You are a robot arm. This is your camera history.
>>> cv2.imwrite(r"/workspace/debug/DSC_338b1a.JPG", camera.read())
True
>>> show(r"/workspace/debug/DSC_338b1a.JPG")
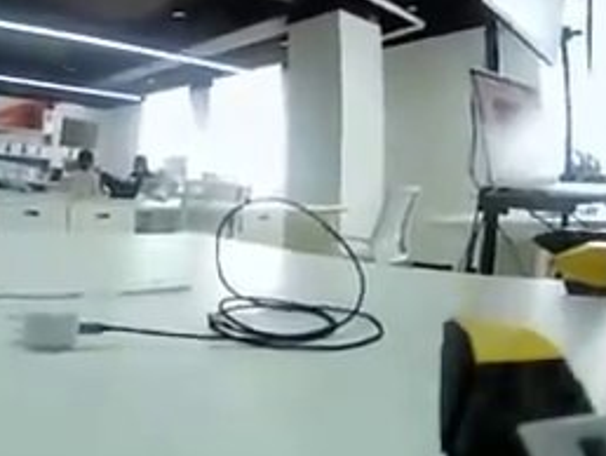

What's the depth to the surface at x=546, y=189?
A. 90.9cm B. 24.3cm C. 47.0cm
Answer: A
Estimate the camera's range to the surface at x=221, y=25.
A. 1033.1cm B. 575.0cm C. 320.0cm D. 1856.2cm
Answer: B
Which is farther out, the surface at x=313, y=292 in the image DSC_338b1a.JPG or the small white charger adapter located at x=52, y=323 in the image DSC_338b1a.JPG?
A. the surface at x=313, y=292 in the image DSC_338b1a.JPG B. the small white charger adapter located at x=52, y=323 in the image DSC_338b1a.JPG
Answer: A
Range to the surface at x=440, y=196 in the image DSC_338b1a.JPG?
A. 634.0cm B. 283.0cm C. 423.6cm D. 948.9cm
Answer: A
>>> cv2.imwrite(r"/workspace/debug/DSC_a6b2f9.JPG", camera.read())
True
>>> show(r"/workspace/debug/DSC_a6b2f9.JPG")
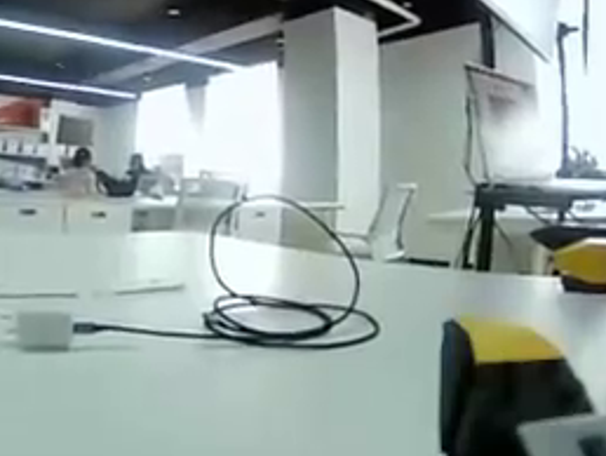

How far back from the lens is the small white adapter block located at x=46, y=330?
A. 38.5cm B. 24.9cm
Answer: A
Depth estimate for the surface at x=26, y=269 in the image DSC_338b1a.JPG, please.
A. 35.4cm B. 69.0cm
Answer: B
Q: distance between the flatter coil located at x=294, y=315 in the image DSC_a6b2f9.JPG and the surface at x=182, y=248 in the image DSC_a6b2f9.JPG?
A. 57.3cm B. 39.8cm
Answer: A
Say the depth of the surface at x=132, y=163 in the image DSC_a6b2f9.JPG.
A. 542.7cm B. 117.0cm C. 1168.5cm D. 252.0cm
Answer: A
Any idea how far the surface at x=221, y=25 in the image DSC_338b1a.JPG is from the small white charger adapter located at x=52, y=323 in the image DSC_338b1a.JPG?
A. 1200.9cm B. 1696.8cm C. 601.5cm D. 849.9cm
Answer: C
